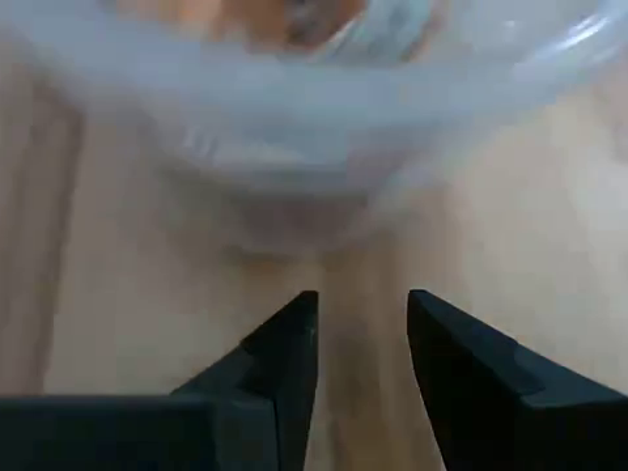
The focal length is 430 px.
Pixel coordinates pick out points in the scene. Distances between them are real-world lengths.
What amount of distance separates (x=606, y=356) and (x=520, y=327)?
27mm

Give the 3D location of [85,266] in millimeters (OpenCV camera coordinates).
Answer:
(-67, 9, 125)

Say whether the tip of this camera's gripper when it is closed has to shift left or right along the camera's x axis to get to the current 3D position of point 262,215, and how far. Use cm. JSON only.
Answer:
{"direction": "left", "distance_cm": 3.0}

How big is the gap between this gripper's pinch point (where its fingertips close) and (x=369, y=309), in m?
0.012

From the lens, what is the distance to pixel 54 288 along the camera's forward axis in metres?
0.124

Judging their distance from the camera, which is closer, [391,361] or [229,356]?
[229,356]

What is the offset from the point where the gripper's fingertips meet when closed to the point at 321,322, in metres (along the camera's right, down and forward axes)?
(-0.012, 0.004, 0.010)

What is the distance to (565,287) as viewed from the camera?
12.8cm

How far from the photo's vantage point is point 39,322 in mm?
120

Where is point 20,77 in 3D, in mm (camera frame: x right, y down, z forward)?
(-103, -56, 152)

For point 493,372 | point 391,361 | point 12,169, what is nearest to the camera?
point 493,372

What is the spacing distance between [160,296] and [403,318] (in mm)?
70

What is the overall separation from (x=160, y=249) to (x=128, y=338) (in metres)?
0.026

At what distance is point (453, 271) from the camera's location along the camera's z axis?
0.126m

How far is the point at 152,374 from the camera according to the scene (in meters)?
0.114

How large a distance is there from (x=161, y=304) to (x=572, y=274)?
0.410ft

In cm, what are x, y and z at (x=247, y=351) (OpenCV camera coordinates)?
(-1.1, 1.9, 7.1)

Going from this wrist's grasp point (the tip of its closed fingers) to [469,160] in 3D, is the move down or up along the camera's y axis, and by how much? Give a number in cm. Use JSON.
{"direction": "up", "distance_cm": 4.5}

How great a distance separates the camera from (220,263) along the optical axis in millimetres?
125

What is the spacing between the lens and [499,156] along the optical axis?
143 mm

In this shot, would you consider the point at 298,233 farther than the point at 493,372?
Yes

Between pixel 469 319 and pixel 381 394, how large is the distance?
0.039 metres

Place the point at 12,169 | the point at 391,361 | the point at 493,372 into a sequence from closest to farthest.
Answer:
1. the point at 493,372
2. the point at 391,361
3. the point at 12,169

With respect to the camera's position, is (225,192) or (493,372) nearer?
(493,372)

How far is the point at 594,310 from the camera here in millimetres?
126

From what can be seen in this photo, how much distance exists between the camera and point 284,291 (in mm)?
123

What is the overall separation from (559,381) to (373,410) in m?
0.059
